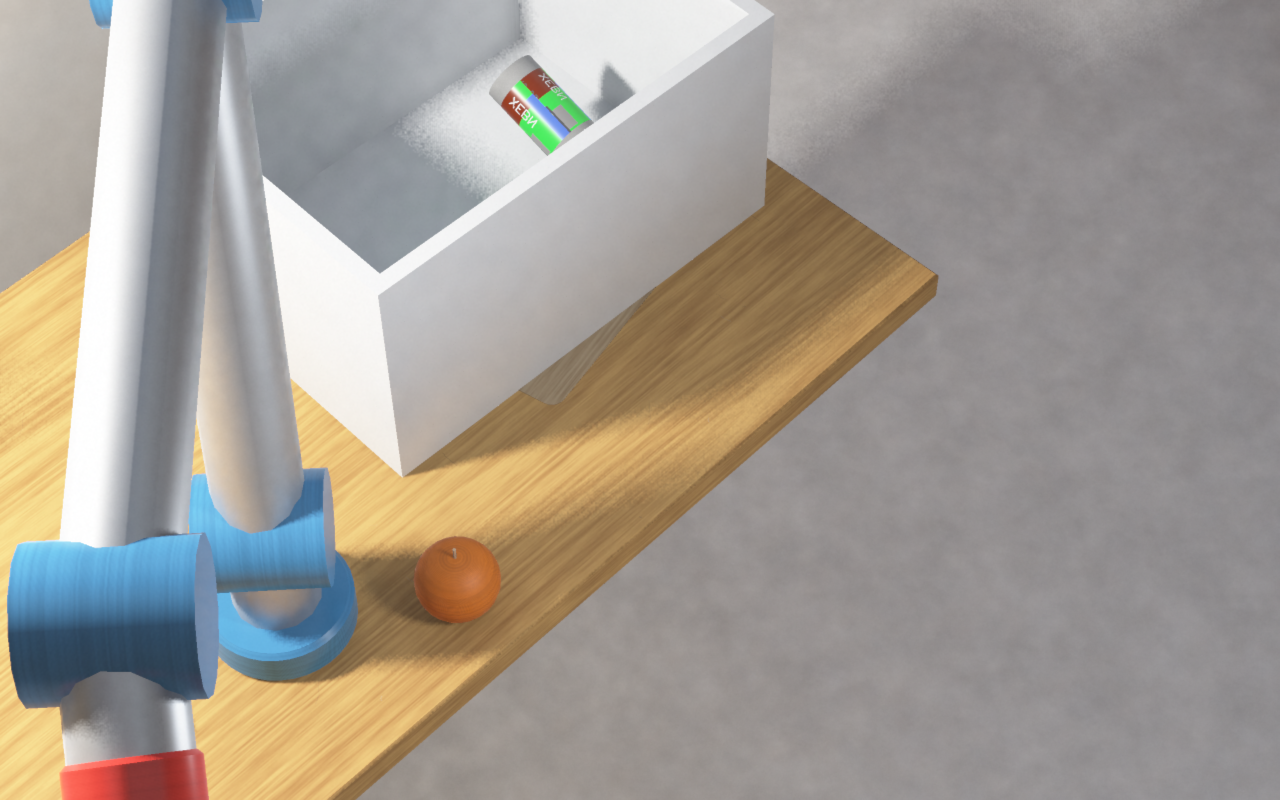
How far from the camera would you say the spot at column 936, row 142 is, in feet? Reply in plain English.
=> The image puts the spot at column 936, row 142 at a depth of 10.1 ft.
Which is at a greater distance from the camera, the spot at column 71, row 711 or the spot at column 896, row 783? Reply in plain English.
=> Of the spot at column 71, row 711 and the spot at column 896, row 783, the one farther from the camera is the spot at column 896, row 783.
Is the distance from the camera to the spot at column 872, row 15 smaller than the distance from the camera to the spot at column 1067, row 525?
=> Nope.
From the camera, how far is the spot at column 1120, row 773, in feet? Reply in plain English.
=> Measured from the camera, the spot at column 1120, row 773 is 8.3 ft away.
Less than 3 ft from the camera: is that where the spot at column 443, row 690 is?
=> Nope.
